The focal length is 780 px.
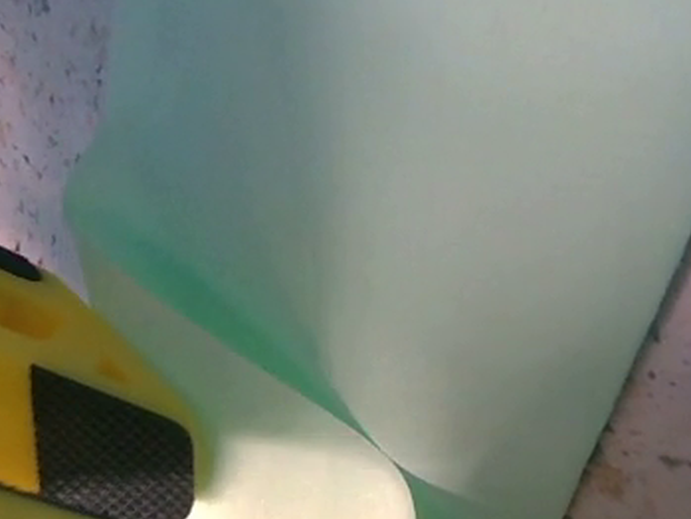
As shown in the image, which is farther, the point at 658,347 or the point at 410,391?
the point at 410,391

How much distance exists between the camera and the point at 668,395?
72 mm

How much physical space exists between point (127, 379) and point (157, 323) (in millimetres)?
25

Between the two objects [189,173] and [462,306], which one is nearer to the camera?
[462,306]

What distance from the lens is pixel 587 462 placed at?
7.9 centimetres

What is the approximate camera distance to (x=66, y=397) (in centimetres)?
9.7

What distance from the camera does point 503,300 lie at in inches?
3.28

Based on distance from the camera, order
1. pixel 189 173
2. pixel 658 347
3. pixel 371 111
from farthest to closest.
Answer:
1. pixel 189 173
2. pixel 371 111
3. pixel 658 347

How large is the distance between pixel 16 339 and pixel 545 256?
2.58 inches

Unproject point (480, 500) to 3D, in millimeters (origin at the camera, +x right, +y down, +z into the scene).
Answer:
(16, 28, 88)

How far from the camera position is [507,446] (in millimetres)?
85

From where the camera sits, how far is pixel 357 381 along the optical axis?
0.099 meters

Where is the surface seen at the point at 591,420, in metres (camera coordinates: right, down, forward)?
(0.025, 0.017, 0.078)

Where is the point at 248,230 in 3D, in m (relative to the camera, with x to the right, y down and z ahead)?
(-0.013, -0.004, 0.111)

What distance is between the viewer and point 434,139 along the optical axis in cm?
8.7

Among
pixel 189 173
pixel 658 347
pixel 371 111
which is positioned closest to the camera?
pixel 658 347

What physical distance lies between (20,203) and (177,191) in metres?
0.054

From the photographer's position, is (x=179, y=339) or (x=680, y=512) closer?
(x=680, y=512)

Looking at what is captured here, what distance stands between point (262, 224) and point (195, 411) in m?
0.034

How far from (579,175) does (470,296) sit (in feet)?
0.061

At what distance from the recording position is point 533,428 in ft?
0.271

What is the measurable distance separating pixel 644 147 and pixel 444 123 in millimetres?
23

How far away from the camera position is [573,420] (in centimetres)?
7.9
